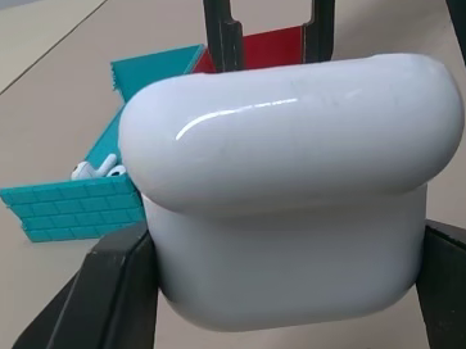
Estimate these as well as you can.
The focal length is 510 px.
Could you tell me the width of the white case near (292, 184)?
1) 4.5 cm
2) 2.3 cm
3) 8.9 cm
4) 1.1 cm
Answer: 1)
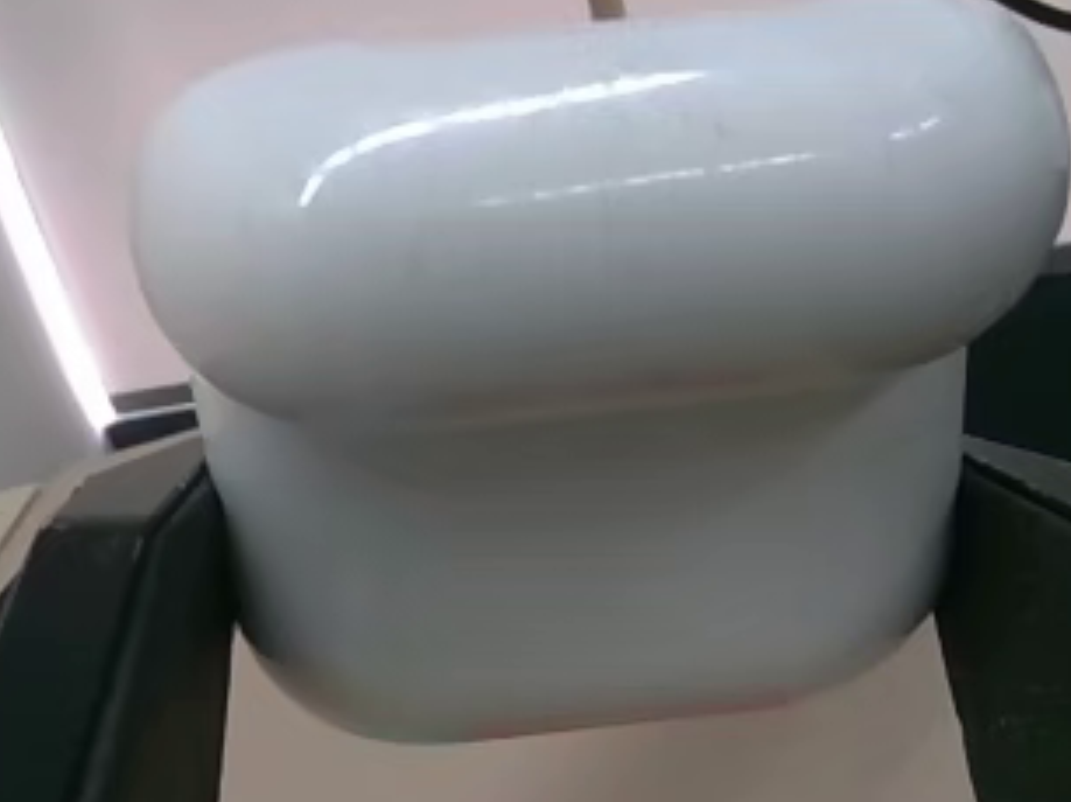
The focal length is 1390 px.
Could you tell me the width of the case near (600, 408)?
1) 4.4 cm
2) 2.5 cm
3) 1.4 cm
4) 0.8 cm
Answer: 1)
